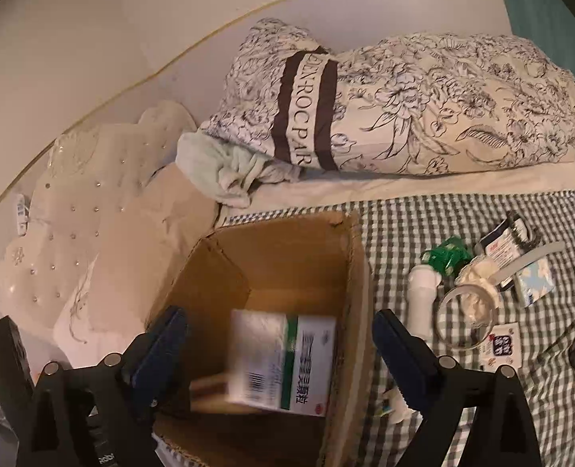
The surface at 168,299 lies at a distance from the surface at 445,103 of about 58.5 cm.
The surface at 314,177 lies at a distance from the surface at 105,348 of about 69.3 cm.
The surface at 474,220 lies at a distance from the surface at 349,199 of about 26.4 cm.
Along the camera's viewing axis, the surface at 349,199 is 51.0 cm out.
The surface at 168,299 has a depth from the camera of 27.5 cm.
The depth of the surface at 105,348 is 43.4 cm.
